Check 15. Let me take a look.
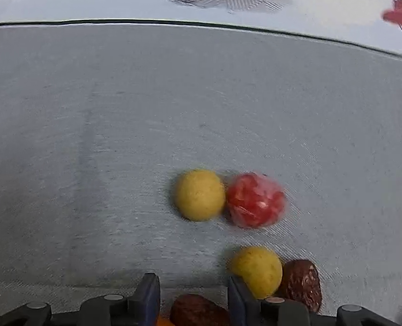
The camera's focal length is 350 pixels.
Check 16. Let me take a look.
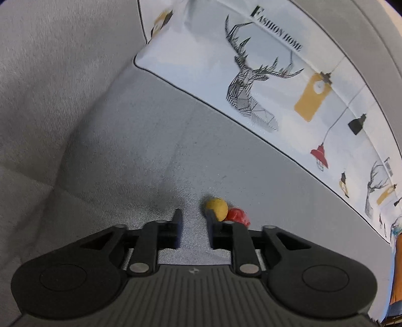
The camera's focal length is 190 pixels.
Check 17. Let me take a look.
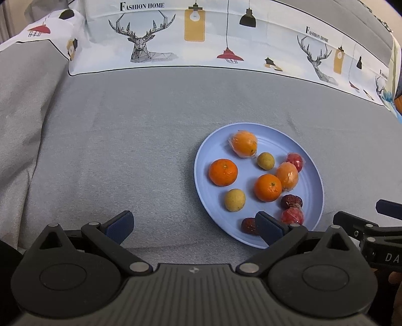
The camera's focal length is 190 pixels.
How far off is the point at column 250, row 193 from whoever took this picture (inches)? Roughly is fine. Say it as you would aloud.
ten inches

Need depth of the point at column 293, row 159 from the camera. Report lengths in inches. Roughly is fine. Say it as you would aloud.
ten inches

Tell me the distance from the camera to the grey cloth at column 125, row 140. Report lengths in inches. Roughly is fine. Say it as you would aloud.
eleven inches

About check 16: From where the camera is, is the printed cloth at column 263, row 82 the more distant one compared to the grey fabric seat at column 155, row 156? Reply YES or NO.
YES

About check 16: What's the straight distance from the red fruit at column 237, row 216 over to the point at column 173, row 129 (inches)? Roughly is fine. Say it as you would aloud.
five inches

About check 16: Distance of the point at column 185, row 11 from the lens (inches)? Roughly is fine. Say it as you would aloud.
ten inches

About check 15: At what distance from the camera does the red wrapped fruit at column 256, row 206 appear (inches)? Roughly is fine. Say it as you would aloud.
seven inches

